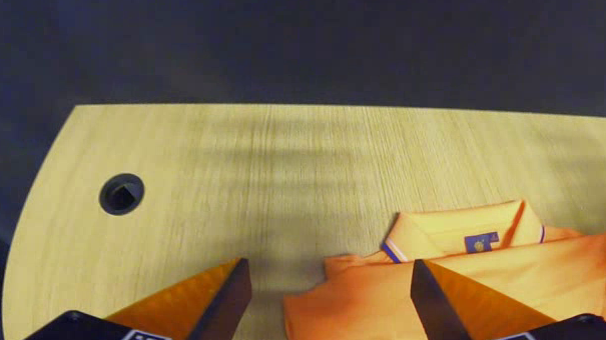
Work out how far point (369,240) is from point (72,190). I need it in mm.
351
Point (87,90) vs point (369,240): is the first one nearer the camera? Reply YES or NO.
NO
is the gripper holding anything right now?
no, its jaws are apart with nothing gripped between them.
Is the wooden counter at pixel (291,171) less than 830 mm out from the lens? Reply YES or NO.
YES
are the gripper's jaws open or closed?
they're open, with a wide gap between them.
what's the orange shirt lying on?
a light wooden table
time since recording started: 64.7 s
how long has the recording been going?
64.7 seconds
Measure the straight-line distance from the wooden counter at pixel (291,171) to point (374,311). I need it in mm.
179
